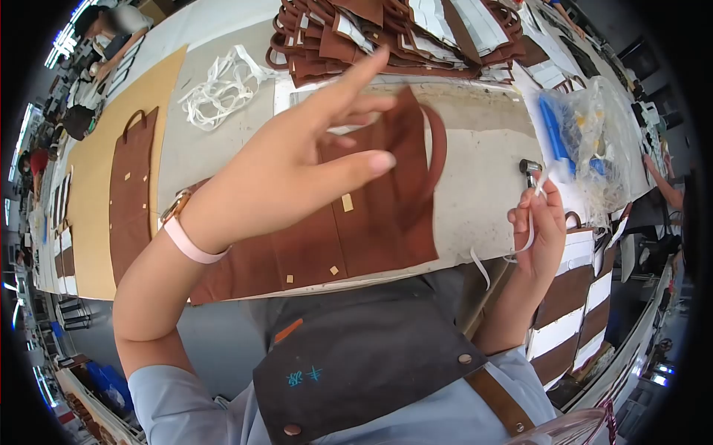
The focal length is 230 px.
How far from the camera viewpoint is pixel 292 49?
13.48 inches

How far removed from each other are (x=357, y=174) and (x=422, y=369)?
19.9 cm

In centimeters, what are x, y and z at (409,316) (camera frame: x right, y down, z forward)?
(7.1, 10.6, 25.3)

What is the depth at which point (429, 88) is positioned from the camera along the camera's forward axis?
384mm

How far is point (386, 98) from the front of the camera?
0.508ft

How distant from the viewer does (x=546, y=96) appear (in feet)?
1.128

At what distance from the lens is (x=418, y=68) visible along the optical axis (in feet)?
1.189

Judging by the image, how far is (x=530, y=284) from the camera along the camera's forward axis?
0.214 metres

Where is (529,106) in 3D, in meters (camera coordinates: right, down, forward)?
(0.449, -0.304, 0.377)

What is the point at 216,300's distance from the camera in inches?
13.93

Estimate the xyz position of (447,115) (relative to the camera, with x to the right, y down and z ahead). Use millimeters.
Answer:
(191, -222, 382)

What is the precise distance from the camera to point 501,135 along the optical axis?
14.93 inches

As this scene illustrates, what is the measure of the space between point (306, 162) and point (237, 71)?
18.57 inches

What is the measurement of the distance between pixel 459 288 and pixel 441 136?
0.383m

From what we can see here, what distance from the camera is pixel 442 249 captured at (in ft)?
1.180
